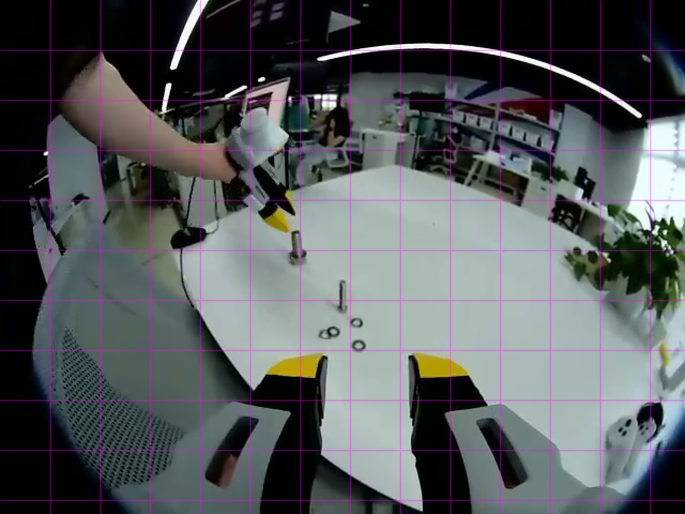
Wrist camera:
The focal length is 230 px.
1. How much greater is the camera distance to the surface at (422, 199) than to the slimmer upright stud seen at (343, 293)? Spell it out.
forty-seven centimetres
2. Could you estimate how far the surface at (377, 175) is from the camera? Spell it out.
one hundred three centimetres
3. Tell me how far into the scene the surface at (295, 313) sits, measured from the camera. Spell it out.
thirty-four centimetres
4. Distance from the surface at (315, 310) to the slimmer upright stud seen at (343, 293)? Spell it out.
six centimetres
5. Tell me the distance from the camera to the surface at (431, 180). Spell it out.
one hundred five centimetres
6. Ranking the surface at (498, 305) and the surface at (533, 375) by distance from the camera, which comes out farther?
the surface at (498, 305)
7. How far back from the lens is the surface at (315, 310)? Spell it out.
thirty-five centimetres
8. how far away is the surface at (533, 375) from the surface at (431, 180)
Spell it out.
ninety-nine centimetres
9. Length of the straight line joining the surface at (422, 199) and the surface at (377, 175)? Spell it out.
thirty-three centimetres
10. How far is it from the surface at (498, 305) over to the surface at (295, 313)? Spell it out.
thirty-seven centimetres
